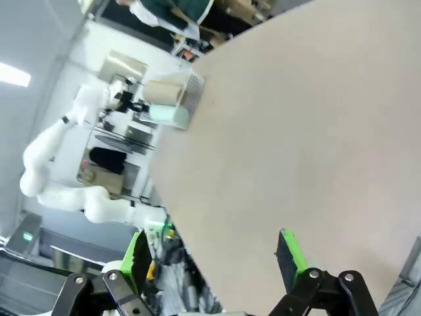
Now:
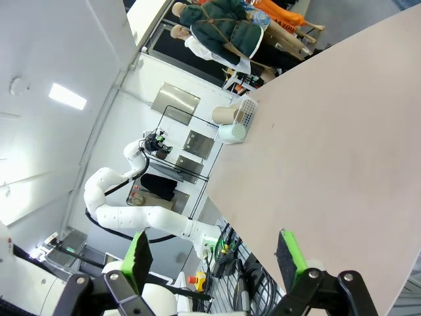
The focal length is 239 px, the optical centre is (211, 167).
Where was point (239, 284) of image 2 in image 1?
[186, 278]
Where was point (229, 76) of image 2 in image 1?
[177, 41]
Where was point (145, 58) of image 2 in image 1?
[92, 26]
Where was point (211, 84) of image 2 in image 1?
[159, 50]
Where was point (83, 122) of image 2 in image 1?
[28, 99]
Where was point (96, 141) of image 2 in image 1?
[43, 117]
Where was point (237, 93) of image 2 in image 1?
[187, 60]
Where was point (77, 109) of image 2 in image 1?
[21, 87]
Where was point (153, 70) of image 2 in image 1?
[100, 37]
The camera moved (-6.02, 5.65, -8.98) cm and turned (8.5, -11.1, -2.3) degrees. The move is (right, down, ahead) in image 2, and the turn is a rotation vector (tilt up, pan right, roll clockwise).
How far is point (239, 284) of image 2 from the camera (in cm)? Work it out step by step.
Same point in image 1: (186, 278)
Lens distortion: too large to triangulate
Estimated depth: about 72.5 cm
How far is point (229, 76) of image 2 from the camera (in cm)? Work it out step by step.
Same point in image 1: (177, 41)
Lens distortion: too large to triangulate
Estimated depth: about 358.8 cm
